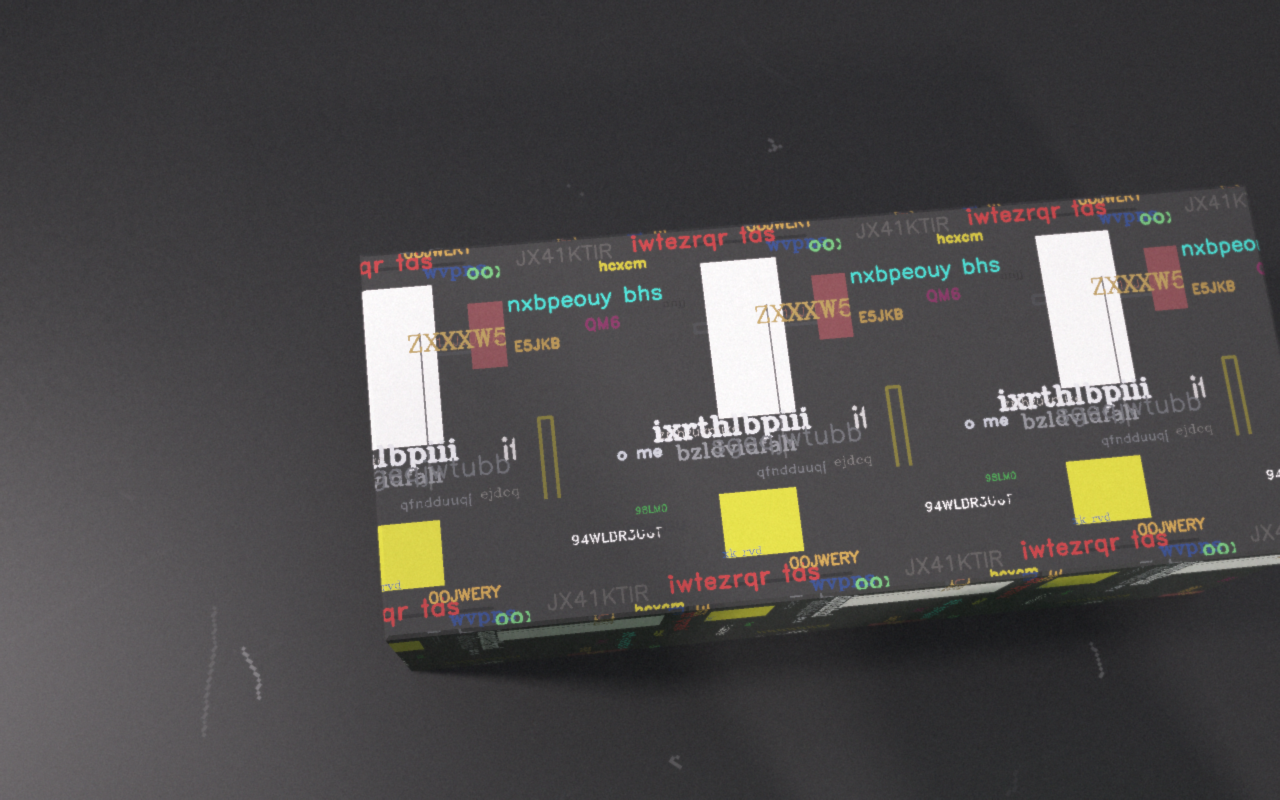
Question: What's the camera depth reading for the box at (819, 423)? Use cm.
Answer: Maybe 32.4 centimeters.

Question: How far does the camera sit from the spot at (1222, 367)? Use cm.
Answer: That's 33.2 centimeters.

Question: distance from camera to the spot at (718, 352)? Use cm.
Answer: Depth: 32.7 centimeters.

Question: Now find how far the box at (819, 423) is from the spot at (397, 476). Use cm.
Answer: 8.3 centimeters or so.

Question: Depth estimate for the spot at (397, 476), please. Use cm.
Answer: Roughly 31.7 centimeters.

